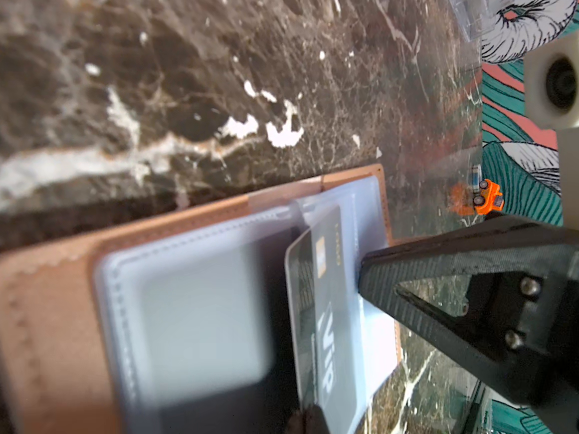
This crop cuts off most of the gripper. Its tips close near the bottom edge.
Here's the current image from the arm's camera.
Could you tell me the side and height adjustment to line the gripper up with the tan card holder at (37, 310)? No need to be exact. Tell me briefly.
0.04 m to the left and 0.06 m up.
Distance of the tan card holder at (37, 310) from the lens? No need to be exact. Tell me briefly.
About 0.05 m.
